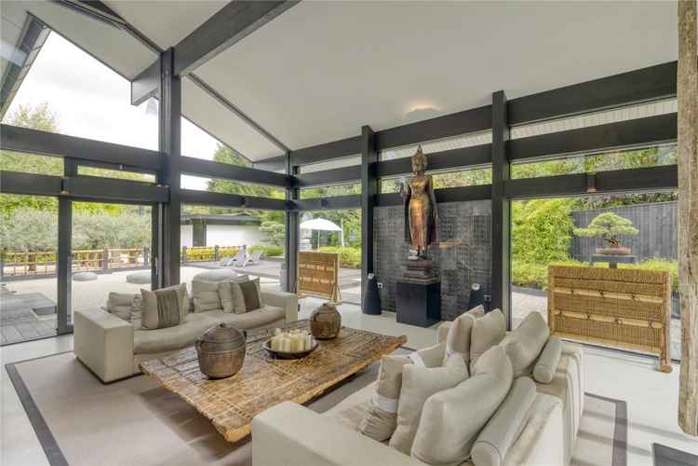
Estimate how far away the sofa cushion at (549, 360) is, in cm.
197.9
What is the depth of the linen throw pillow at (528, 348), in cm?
201.2
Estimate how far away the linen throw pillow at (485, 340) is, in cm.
209.4
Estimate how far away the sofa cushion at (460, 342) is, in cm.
209.8
